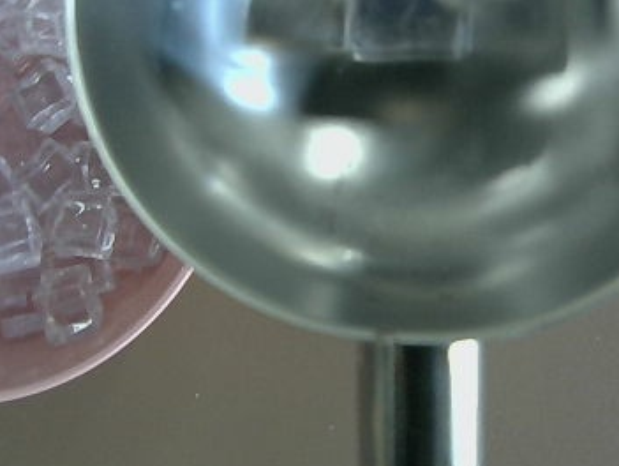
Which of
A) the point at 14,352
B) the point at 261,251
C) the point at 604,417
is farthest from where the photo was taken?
the point at 604,417

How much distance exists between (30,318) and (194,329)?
81 millimetres

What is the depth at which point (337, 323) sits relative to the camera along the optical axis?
9.9 cm

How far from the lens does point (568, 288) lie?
0.111 m

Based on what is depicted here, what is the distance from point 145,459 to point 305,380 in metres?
0.083

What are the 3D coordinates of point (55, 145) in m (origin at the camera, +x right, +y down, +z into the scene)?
(-0.100, -0.035, 0.325)

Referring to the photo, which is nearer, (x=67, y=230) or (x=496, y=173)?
(x=496, y=173)

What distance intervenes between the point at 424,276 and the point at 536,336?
0.895 ft

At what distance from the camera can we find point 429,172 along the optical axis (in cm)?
11.7

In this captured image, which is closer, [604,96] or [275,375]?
[604,96]

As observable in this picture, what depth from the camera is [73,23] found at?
0.364ft

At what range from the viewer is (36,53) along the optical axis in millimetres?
329

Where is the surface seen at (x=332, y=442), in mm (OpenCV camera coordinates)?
(11, 95, 380)

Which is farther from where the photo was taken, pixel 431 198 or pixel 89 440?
pixel 89 440

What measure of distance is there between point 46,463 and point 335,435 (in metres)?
0.136

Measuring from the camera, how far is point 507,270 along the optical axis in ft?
0.377

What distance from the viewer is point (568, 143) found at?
117 millimetres

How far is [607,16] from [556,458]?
0.971 feet

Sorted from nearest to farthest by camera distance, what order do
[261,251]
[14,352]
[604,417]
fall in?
[261,251] → [14,352] → [604,417]

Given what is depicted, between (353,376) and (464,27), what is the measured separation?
279 mm

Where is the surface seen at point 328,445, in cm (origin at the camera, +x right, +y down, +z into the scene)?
(0.9, 9.6, 38.0)

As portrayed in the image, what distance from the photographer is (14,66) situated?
33.1cm

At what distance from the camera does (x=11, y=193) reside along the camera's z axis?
1.073 feet
